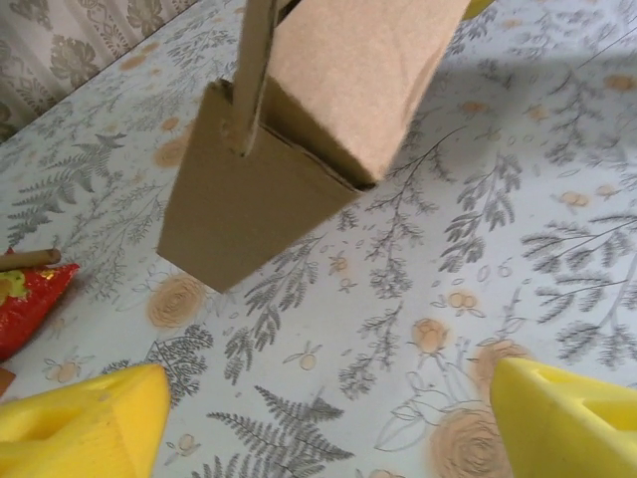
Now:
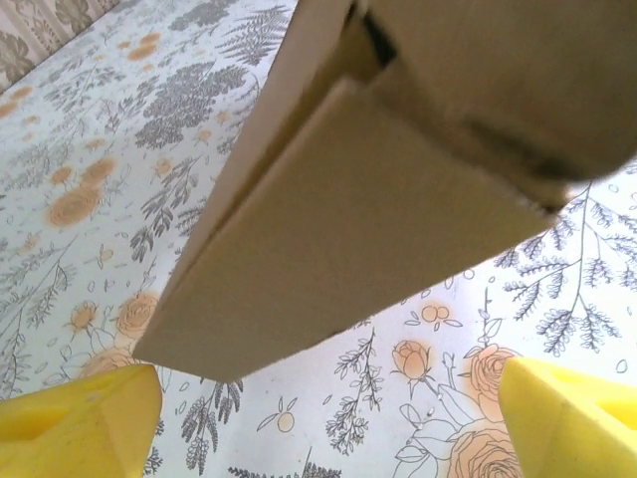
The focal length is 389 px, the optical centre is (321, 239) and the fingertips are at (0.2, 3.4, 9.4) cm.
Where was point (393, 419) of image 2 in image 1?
[398, 381]
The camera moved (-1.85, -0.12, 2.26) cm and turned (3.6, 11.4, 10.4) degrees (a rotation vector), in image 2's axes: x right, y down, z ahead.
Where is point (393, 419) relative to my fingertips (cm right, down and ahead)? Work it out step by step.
Same point in image 1: (398, 381)
Lens distortion: small
Without the rotation = (398, 381) rotated by (-3.6, -11.4, -10.4) degrees = (347, 396)
Disparity in x = 347 − 393 = -46 px
Pixels from centre = 347 − 321 = 26 px
Depth = (focal length × move right − pixels from centre × move ahead) ÷ disparity = (389 × (-1.85) − 26 × 2.26) ÷ (-46) = (-719.65 − 58.76) ÷ (-46) = -778.41 ÷ (-46) = 16.9 cm
Right of the camera = (x − centre x) × depth ÷ focal length = (393 − 321) × 16.9 ÷ 389 = 3.1 cm
Down from the camera = (y − centre y) × depth ÷ focal length = (419 − 239) × 16.9 ÷ 389 = 7.8 cm
From the fingertips = (right, down, depth) − fingertips = (3.1, 7.8, 16.9) − (0.2, 3.4, 9.4) = (2.9, 4.4, 7.5) cm
Between the fingers? no
